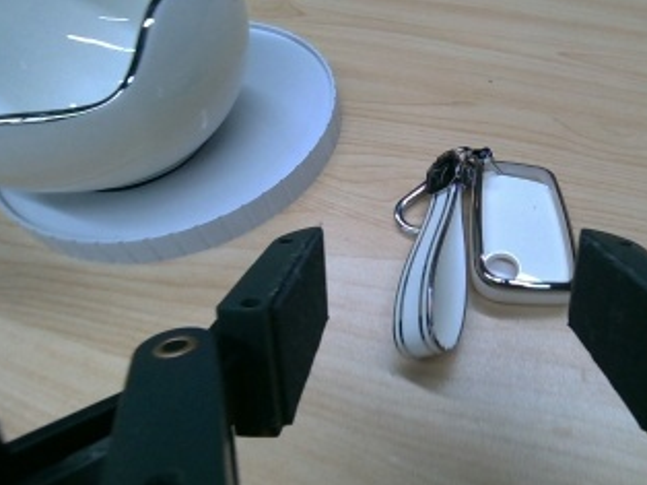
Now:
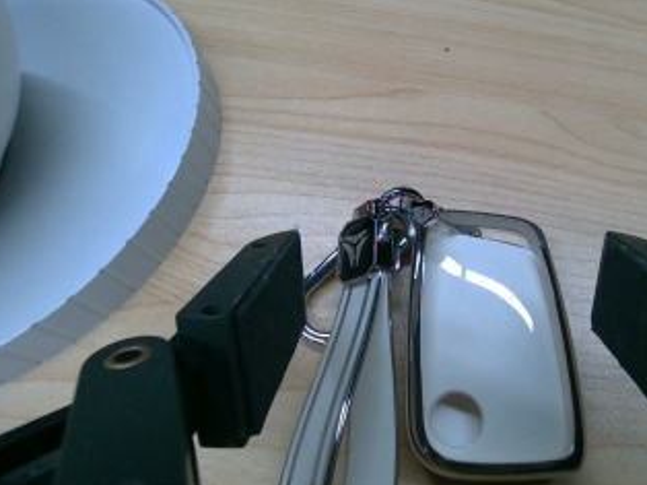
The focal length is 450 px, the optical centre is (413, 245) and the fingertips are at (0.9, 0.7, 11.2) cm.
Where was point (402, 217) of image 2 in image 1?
[469, 159]
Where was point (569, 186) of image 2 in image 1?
[571, 160]
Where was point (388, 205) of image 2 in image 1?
[460, 153]
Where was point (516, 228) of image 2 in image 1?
[538, 173]
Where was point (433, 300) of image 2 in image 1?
[487, 207]
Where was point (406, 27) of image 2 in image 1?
[463, 67]
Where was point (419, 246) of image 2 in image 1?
[478, 177]
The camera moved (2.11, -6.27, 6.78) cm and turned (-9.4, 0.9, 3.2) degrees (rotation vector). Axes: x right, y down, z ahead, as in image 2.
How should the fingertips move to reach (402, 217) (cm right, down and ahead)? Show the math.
Same point in image 1: (469, 159)
Lens distortion: small
Corrected for the turn = (469, 159) rotated by (9.4, -0.9, -3.2) degrees = (457, 77)
Disparity in y = 77 − 217 = -140 px
Pixels from centre = 77 − 245 = -168 px
Depth = (focal length × move down − pixels from centre × move ahead) / disparity = (450 × (-6.27) − (-168) × 6.78) / (-140) = (-2821.5 − (-1139.04)) / (-140) = -1682.46 / (-140) = 12.0 cm
Right of the camera = (x − centre x) × depth / focal length = (402 − 413) × 12.0 / 450 = -0.3 cm
Down from the camera = (y − centre y) × depth / focal length = (217 − 245) × 12.0 / 450 = -0.7 cm
Offset = (right, down, depth) − fingertips = (-0.3, -0.7, 12.0) − (0.9, 0.7, 11.2) = (-1.2, -1.4, 0.8) cm
Would closing now pinch that exact spot? maybe
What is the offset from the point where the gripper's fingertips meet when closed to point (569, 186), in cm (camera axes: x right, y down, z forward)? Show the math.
Same point in image 1: (571, 160)
Lens distortion: small
Corrected for the turn = (571, 160) rotated by (9.4, -0.9, -3.2) degrees = (563, 72)
Disparity in y = 72 − 186 = -114 px
Pixels from centre = 72 − 245 = -173 px
Depth = (focal length × move down − pixels from centre × move ahead) / disparity = (450 × (-6.27) − (-173) × 6.78) / (-114) = (-2821.5 − (-1172.94)) / (-114) = -1648.56 / (-114) = 14.5 cm
Right of the camera = (x − centre x) × depth / focal length = (569 − 413) × 14.5 / 450 = 5.0 cm
Down from the camera = (y − centre y) × depth / focal length = (186 − 245) × 14.5 / 450 = -1.9 cm
Offset = (right, down, depth) − fingertips = (5.0, -1.9, 14.5) − (0.9, 0.7, 11.2) = (4.1, -2.6, 3.3) cm
Would closing now pinch that exact spot? no
